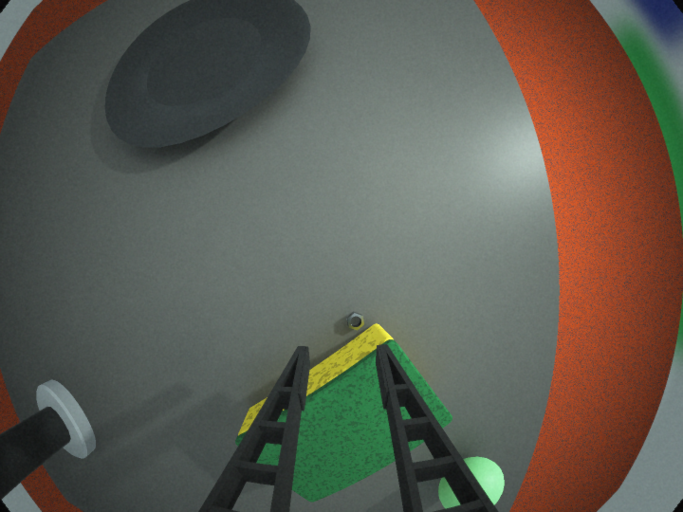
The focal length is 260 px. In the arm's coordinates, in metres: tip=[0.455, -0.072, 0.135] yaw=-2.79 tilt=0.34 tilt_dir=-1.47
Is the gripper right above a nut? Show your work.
Nut: at (358, 325)
Spot straight below the gripper: (334, 326)
Gap right in the picture ≈ 0.014 m
Gap up in the picture ≈ 0.000 m
Picture right, in the arm's axes = (cos(yaw), sin(yaw)) = (cos(-2.79), sin(-2.79)) = (-0.939, -0.344)
Picture up, in the arm's axes = (-sin(yaw), cos(yaw)) = (0.344, -0.939)
Move = gap right * picture right + gap up * picture up = 0.014 * (-0.939, -0.344) + 0.000 * (0.344, -0.939) = (-0.013, -0.005) m
Target = tip + move = (0.455, -0.072) + (-0.013, -0.005) = (0.442, -0.077) m
Distance to move = sqrt((-0.013)^2 + (-0.005)^2) = 0.014 m
Lined up (within 0.02 m)? 0.014 < 0.02, so yes
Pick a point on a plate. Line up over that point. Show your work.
Plate: at (203, 68)
Spot straight below the gripper: (334, 326)
Gap right in the picture ≈ -0.101 m
Gap up in the picture ≈ 0.190 m
Picture right, in the arm's axes = (cos(yaw), sin(yaw)) = (cos(-2.79), sin(-2.79)) = (-0.939, -0.344)
Picture up, in the arm's axes = (-sin(yaw), cos(yaw)) = (0.344, -0.939)
Move = gap right * picture right + gap up * picture up = -0.101 * (-0.939, -0.344) + 0.190 * (0.344, -0.939) = (0.160, -0.144) m
Target = tip + move = (0.455, -0.072) + (0.160, -0.144) = (0.615, -0.216) m
Distance to move = sqrt(0.160^2 + (-0.144)^2) = 0.215 m
Already lined up (within 0.02 m)? 0.215 >= 0.02, so no
